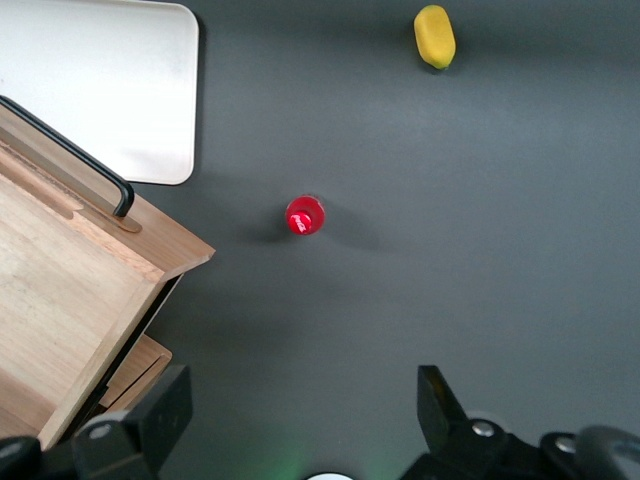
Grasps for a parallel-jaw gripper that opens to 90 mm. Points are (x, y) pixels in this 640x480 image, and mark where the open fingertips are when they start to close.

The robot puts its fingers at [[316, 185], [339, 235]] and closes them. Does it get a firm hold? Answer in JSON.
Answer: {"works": false, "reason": "misses"}

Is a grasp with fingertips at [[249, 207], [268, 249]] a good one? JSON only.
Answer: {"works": false, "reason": "misses"}

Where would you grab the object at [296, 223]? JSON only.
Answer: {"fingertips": [[286, 206], [327, 229]]}

